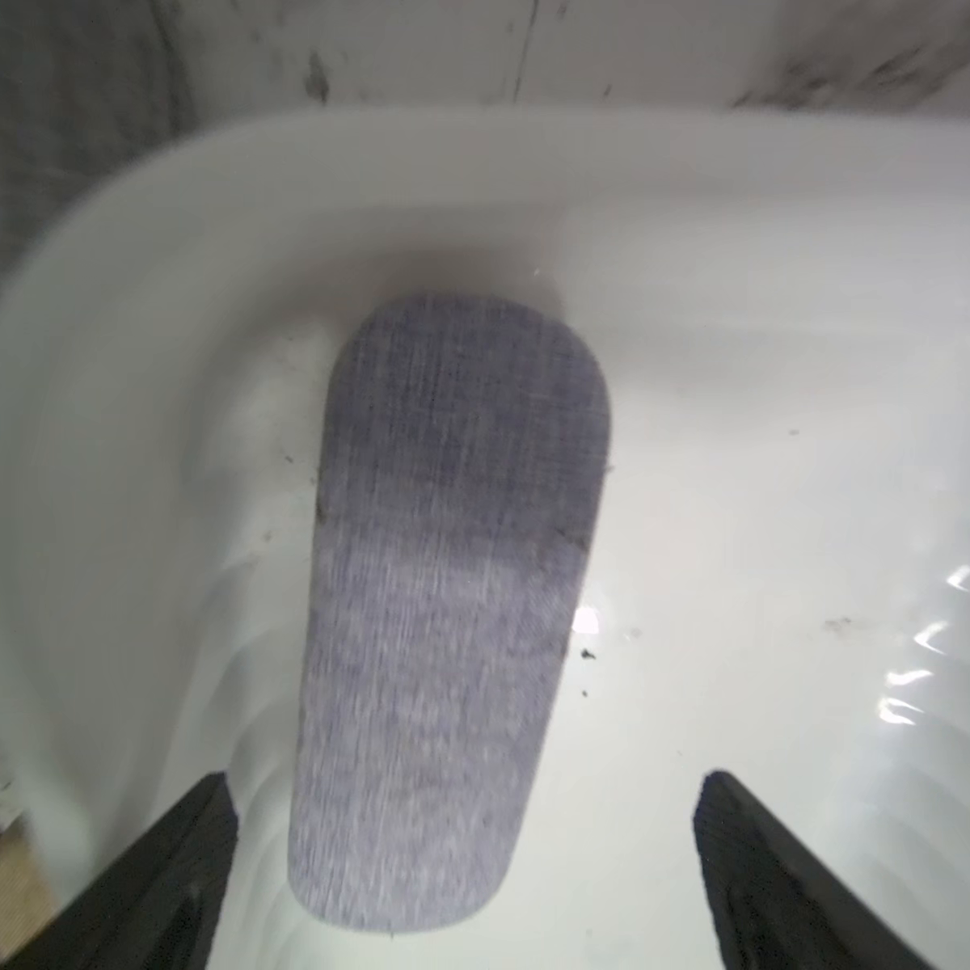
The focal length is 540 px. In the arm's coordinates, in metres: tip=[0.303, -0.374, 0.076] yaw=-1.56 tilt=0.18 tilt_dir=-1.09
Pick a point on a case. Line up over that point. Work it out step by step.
Case: at (451, 604)
Where the gripper would land: (434, 700)
Gap right in the picture ≈ 0.004 m
Gap up in the picture ≈ 0.023 m
Picture right, in the arm's axes = (cos(yaw), sin(yaw)) = (cos(-1.56), sin(-1.56)) = (0.011, -1.000)
Picture up, in the arm's axes = (-sin(yaw), cos(yaw)) = (1.000, 0.011)
Move = gap right × picture right + gap up × picture up = 0.004 × (0.011, -1.000) + 0.023 × (1.000, 0.011) = (0.023, -0.004) m
Goal = tip + move = (0.303, -0.374) + (0.023, -0.004) = (0.326, -0.378) m
Distance to move = √(0.023² + (-0.004)²) = 0.023 m
Lined up already (within 0.02 m)? 0.023 ≥ 0.02, so no
